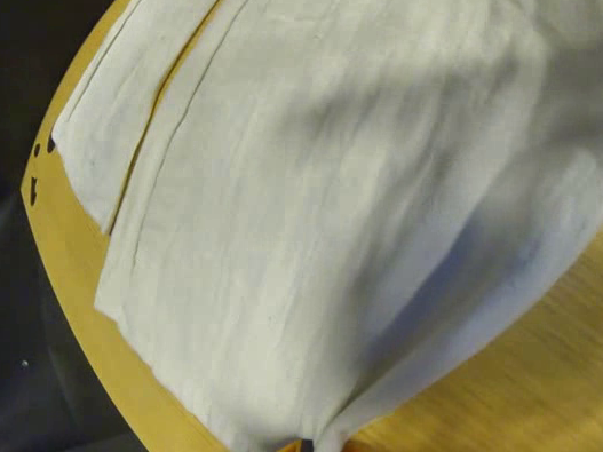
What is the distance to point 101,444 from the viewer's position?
450 millimetres

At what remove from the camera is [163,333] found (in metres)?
0.191

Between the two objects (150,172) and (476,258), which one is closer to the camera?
(476,258)

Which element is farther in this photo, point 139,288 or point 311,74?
point 139,288

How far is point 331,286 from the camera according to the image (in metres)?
0.131

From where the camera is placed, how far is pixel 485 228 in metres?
0.101

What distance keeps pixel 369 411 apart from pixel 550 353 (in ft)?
0.222

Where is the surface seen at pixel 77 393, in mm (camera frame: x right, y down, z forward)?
(-406, 311, 494)

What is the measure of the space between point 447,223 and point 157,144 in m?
0.188

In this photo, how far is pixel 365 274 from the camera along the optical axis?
124 millimetres

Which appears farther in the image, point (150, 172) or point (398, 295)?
point (150, 172)

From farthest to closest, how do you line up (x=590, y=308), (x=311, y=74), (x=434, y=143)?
(x=311, y=74) > (x=434, y=143) > (x=590, y=308)

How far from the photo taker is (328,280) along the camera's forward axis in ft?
0.432

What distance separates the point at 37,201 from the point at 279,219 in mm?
456

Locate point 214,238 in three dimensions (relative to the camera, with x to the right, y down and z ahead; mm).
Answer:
(-42, 6, 174)

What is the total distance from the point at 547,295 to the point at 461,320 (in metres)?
0.029

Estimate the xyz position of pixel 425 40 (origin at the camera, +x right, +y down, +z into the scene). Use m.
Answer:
(0.046, -0.086, 0.122)

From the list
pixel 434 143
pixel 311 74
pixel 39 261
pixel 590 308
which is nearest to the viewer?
pixel 590 308

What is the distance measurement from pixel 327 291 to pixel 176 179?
0.401 ft

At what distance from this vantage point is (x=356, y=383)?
0.118 meters

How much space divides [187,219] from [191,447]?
0.148m

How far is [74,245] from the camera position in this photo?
296mm

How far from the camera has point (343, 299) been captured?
5.01 inches
